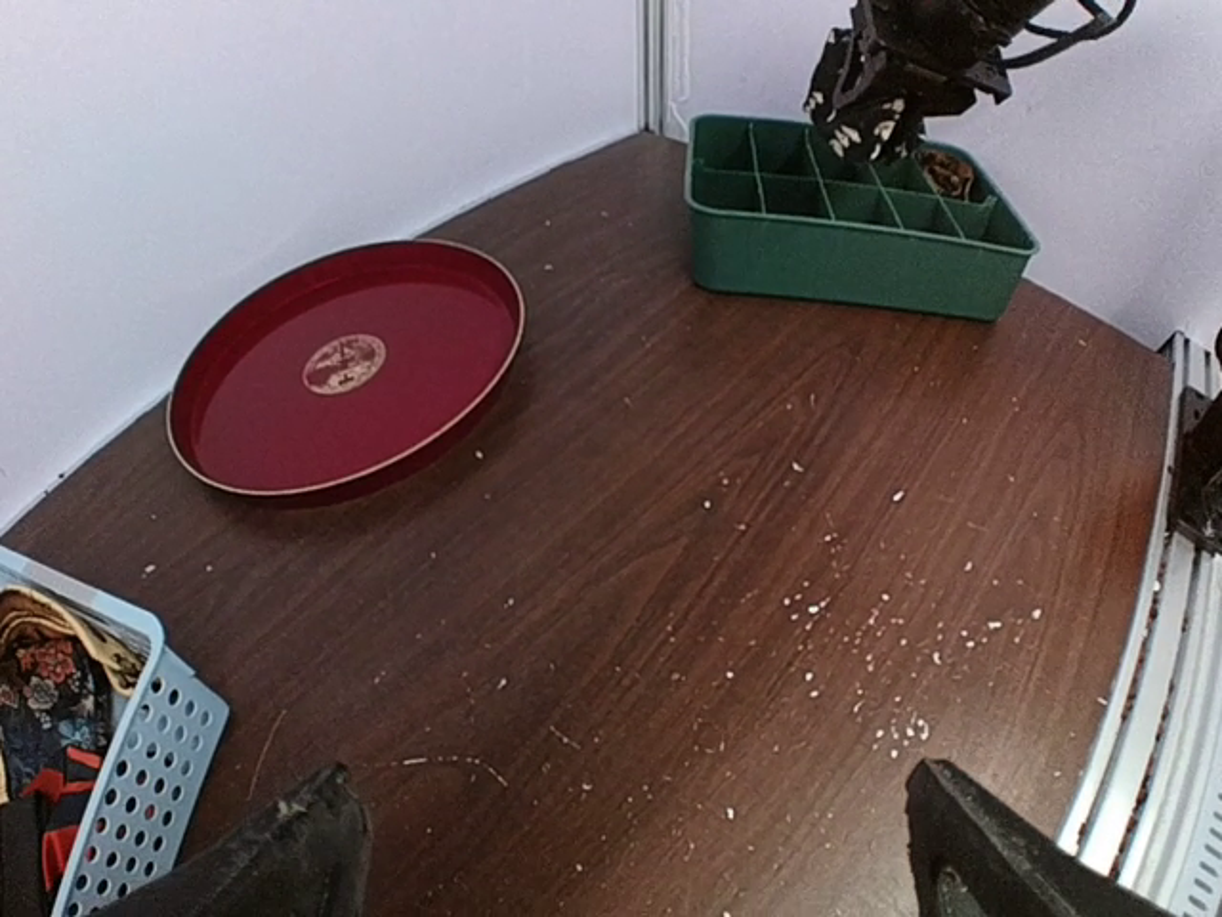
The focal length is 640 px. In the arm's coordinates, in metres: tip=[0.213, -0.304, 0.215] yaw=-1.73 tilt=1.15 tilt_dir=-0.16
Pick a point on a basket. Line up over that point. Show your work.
Basket: at (172, 721)
Where the gripper would land: (641, 893)
Offset right in the image ≈ -0.229 m
Offset up in the image ≈ 0.046 m
Image right, in the arm's axes = (cos(yaw), sin(yaw)) = (cos(-1.73), sin(-1.73)) = (-0.159, -0.987)
Image up, in the arm's axes = (-sin(yaw), cos(yaw)) = (0.987, -0.159)
Move = offset right × image right + offset up × image up = -0.229 × (-0.159, -0.987) + 0.046 × (0.987, -0.159) = (0.082, 0.219) m
Target = tip + move = (0.213, -0.304) + (0.082, 0.219) = (0.295, -0.085) m
Length of the move = √(0.082² + 0.219²) = 0.234 m
Lined up already (within 0.02 m)? 0.234 ≥ 0.02, so no
